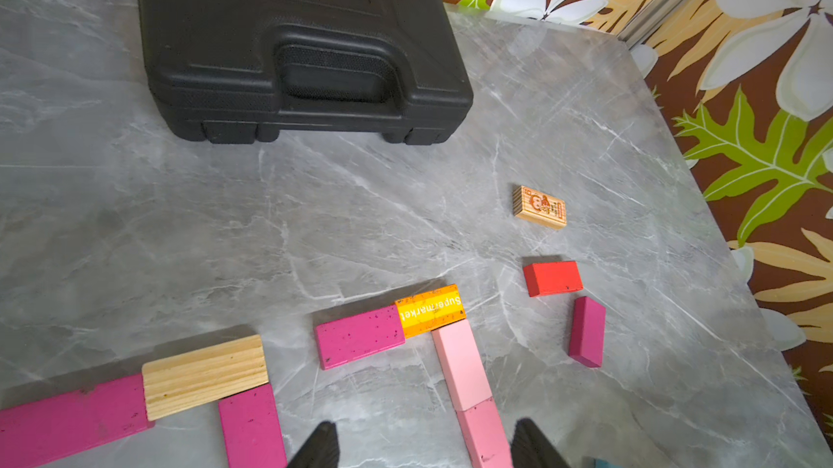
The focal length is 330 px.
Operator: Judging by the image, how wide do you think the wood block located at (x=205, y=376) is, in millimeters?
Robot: 29 millimeters wide.
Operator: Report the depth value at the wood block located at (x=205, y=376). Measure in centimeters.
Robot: 19.0 centimeters.
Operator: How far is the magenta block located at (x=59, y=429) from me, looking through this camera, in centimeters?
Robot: Looks like 16.0 centimeters.
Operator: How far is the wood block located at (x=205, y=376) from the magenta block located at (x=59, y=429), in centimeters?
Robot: Roughly 6.1 centimeters.
